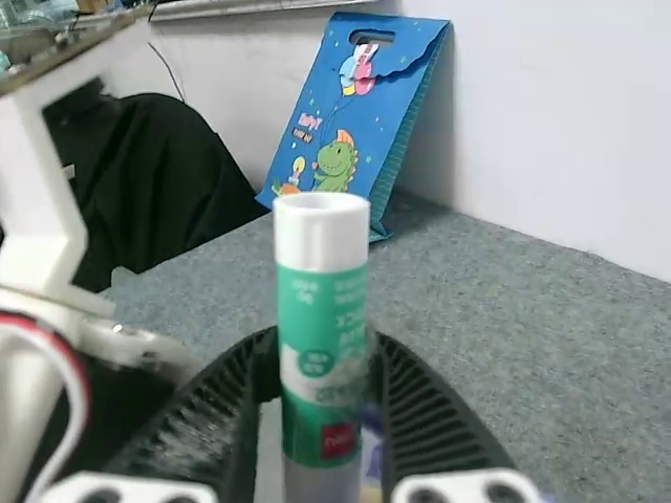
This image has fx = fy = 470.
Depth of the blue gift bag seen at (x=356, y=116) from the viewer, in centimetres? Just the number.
53.0
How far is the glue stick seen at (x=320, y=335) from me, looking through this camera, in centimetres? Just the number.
10.0
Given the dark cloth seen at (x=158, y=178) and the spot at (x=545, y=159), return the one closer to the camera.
spot at (x=545, y=159)
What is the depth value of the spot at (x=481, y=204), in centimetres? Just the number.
55.2
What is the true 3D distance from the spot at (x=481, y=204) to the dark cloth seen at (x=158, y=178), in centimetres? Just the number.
50.2
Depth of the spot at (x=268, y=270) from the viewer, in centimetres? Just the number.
53.2
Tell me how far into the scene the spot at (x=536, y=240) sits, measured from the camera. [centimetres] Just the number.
50.0
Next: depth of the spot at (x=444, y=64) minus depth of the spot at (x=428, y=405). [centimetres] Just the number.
40.7
